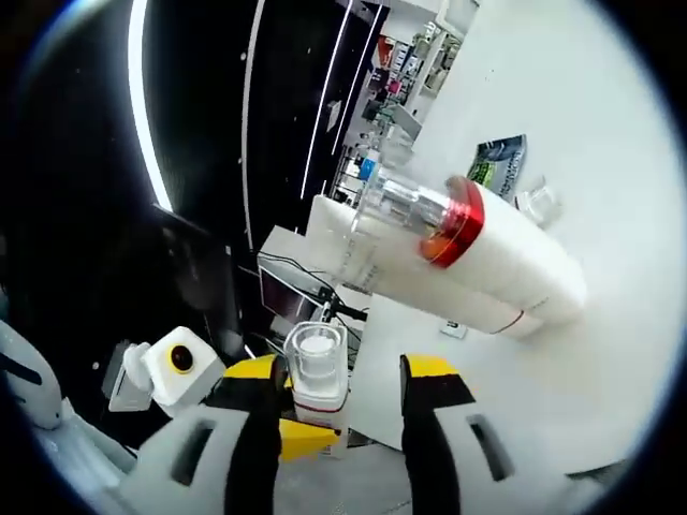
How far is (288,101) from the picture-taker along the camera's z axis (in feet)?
9.856

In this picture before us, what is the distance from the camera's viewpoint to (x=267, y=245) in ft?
15.406

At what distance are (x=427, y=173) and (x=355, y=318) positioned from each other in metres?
0.570

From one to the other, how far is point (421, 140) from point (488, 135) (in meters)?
0.641

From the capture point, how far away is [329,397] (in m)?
0.097

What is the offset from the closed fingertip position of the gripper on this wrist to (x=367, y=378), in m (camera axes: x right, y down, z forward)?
(0.049, 0.213, 0.316)

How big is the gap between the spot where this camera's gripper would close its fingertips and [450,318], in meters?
0.065

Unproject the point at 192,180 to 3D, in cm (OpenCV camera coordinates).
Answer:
(-171.8, -88.4, 212.9)

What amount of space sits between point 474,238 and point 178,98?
247.3cm

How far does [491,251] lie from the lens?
0.078 m

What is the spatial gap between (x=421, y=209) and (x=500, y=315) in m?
0.098

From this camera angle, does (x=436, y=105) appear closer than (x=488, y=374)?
No

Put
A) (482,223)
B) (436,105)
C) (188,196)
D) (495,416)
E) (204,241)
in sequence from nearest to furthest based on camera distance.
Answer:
(482,223)
(495,416)
(204,241)
(436,105)
(188,196)

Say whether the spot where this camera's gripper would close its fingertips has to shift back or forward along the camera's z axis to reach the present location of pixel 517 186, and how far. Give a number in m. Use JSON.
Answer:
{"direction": "forward", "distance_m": 0.064}

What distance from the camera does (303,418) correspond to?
105 millimetres

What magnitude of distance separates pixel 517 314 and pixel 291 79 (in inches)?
155.01

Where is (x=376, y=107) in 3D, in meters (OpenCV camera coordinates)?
(0.824, -3.381, 4.298)

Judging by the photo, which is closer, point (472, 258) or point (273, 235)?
point (472, 258)

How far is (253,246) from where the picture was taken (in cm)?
446.1

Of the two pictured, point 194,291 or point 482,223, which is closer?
point 482,223

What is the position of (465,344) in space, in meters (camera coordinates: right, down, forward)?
(0.137, 0.097, 0.206)

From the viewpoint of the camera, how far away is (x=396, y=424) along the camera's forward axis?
248 mm

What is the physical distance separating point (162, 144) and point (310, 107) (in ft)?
10.190

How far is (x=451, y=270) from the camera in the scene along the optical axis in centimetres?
9.3

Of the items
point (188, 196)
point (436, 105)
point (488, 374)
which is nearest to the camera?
point (488, 374)

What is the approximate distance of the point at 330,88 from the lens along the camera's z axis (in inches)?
155.26

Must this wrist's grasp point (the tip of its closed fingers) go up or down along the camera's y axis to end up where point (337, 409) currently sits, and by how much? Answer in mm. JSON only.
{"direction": "down", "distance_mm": 23}
